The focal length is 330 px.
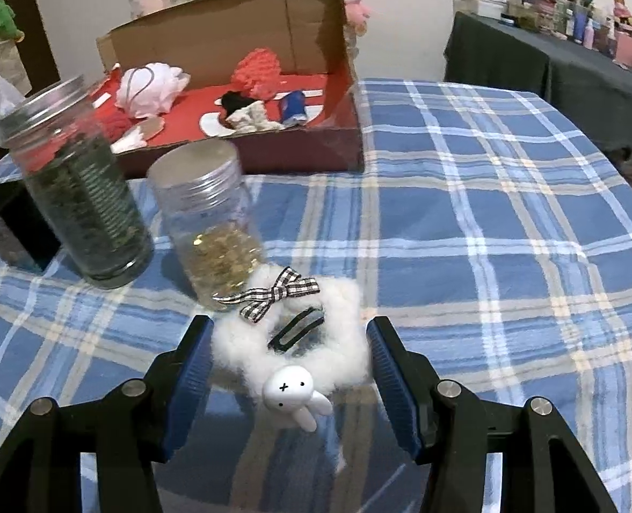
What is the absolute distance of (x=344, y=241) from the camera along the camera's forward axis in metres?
0.20

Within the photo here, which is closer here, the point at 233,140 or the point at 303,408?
the point at 303,408

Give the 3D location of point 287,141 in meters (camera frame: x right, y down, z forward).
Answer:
(-0.019, -0.080, 0.220)

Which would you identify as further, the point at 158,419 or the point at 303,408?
the point at 303,408

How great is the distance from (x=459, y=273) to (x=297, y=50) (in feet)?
1.23

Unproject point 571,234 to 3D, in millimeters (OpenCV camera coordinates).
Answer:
(181, -12, 182)

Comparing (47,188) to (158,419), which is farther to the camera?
(47,188)

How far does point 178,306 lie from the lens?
0.17 m

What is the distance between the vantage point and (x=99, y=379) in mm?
140

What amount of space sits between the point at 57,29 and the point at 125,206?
5.651ft

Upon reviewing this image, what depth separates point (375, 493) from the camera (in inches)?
4.01

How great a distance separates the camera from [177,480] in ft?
0.35

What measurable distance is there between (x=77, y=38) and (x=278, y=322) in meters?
1.75

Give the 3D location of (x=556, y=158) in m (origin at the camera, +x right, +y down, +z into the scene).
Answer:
(0.229, -0.087, 0.242)

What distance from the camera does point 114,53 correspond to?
0.37 meters

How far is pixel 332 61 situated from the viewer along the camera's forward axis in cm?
39.9

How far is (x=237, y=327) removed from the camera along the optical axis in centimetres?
11.1

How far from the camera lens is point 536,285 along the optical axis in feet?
0.52

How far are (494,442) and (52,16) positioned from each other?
1935 millimetres

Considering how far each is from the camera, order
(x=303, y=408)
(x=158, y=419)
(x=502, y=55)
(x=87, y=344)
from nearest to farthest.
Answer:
1. (x=158, y=419)
2. (x=303, y=408)
3. (x=87, y=344)
4. (x=502, y=55)

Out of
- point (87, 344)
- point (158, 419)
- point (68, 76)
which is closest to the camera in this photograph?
point (158, 419)

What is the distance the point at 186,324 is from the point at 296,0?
0.41m

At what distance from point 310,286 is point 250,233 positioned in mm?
42
